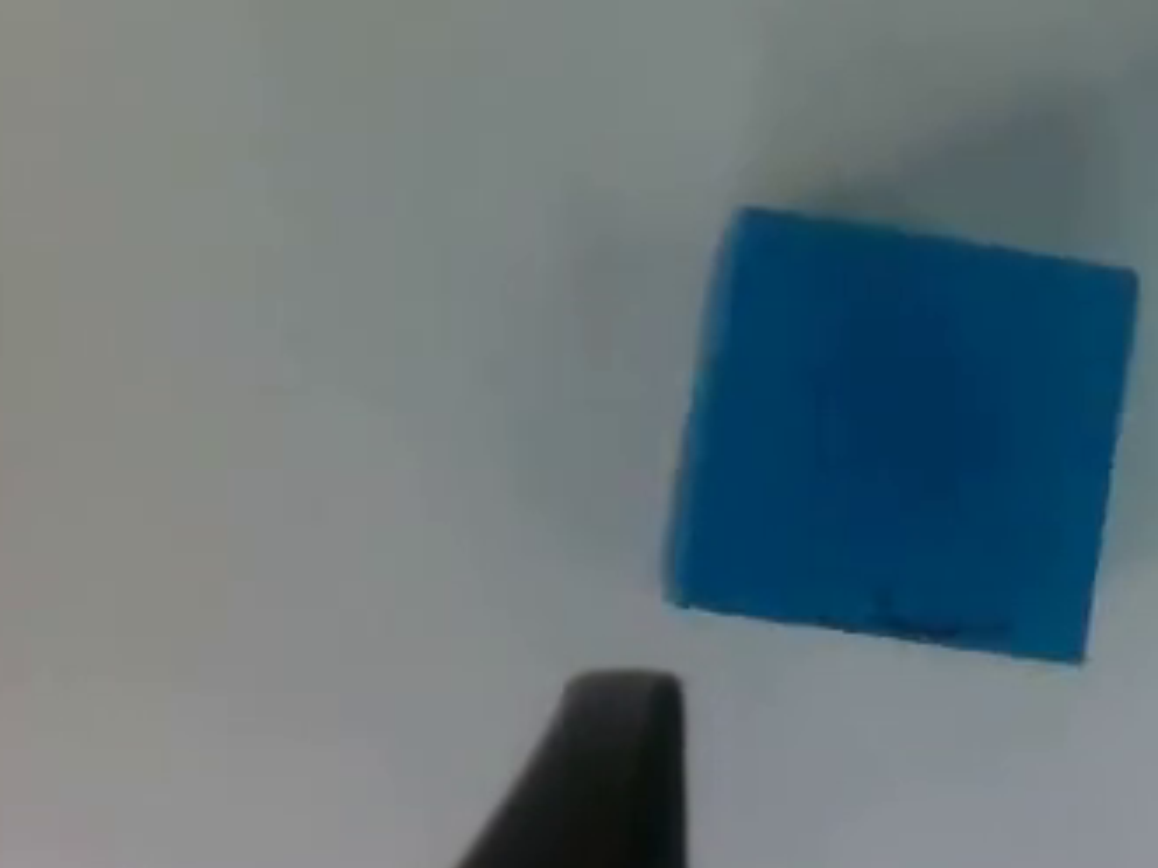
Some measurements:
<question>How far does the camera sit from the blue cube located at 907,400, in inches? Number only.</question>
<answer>10.1</answer>
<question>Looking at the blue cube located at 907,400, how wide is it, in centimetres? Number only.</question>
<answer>5.0</answer>
